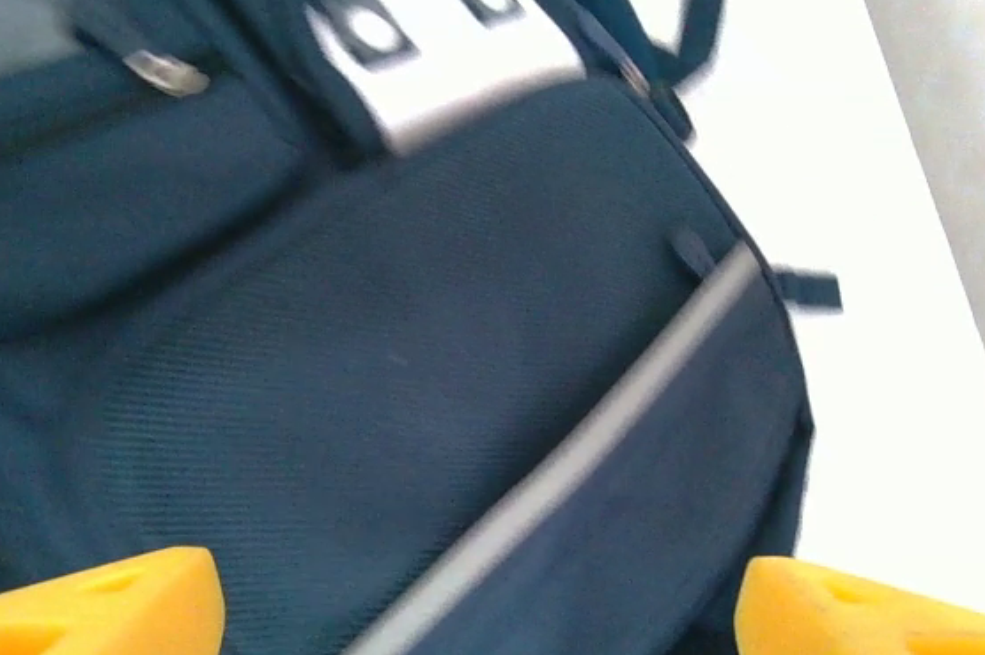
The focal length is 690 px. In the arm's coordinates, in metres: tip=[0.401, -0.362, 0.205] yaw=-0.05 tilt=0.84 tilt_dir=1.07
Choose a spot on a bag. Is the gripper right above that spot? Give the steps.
Bag: pixel (328, 271)
Where the gripper would land: (321, 564)
Error right in the image: about -0.003 m
Error up in the image: about 0.079 m
Image right, in the arm's axes = (cos(yaw), sin(yaw)) = (cos(-0.05), sin(-0.05)) = (0.999, -0.050)
Image up, in the arm's axes = (-sin(yaw), cos(yaw)) = (0.050, 0.999)
Move = error right * image right + error up * image up = -0.003 * (0.999, -0.050) + 0.079 * (0.050, 0.999) = (0.001, 0.079) m
Goal = tip + move = (0.401, -0.362) + (0.001, 0.079) = (0.402, -0.283) m
Distance to move = sqrt(0.001^2 + 0.079^2) = 0.079 m
Lined up (within 0.02 m)? 0.079 >= 0.02, so no
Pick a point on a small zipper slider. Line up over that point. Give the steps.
Small zipper slider: pixel (96, 16)
Where the gripper would land: (321, 564)
Error right in the image: about -0.072 m
Error up in the image: about 0.150 m
Image right, in the arm's axes = (cos(yaw), sin(yaw)) = (cos(-0.05), sin(-0.05)) = (0.999, -0.050)
Image up, in the arm's axes = (-sin(yaw), cos(yaw)) = (0.050, 0.999)
Move = error right * image right + error up * image up = -0.072 * (0.999, -0.050) + 0.150 * (0.050, 0.999) = (-0.064, 0.153) m
Goal = tip + move = (0.401, -0.362) + (-0.064, 0.153) = (0.337, -0.209) m
Distance to move = sqrt((-0.064)^2 + 0.153^2) = 0.166 m
Lined up already (within 0.02 m)? 0.166 >= 0.02, so no
